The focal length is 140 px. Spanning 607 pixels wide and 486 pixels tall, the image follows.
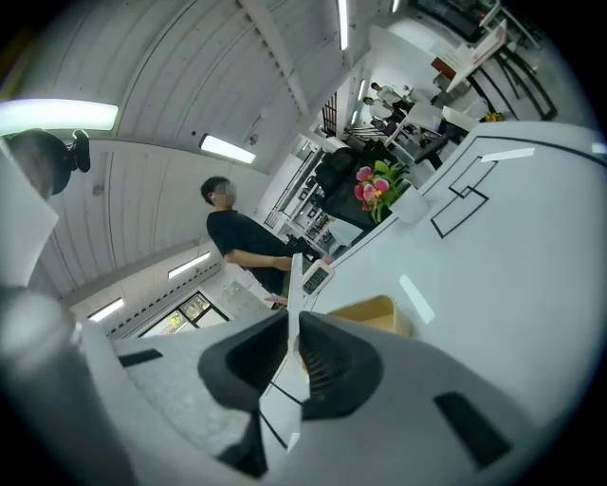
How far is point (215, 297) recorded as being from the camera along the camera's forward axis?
3.766 m

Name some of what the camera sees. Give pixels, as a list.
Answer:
- thin white sheet (295, 287)

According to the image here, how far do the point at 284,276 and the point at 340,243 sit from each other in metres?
1.812

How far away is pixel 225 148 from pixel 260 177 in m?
1.904

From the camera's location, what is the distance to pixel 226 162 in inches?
86.85

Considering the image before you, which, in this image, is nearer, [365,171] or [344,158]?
[365,171]

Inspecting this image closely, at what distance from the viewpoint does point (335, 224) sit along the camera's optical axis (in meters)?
2.475

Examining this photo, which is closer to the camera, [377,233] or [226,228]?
[377,233]

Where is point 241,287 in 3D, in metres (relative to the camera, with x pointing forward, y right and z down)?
(4.289, -1.838, 1.433)

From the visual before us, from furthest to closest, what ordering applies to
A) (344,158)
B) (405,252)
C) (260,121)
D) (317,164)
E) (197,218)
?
(317,164)
(197,218)
(260,121)
(344,158)
(405,252)

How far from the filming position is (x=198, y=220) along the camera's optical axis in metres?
2.631

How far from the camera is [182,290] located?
325.4cm

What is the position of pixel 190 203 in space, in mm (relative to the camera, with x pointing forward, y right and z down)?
(2124, -1908, -675)

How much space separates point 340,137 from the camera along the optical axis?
4167mm

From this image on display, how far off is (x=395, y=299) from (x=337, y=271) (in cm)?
30.0

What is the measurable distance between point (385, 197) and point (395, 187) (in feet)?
0.093

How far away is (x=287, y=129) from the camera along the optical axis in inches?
119.31

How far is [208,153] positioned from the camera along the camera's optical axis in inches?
64.79
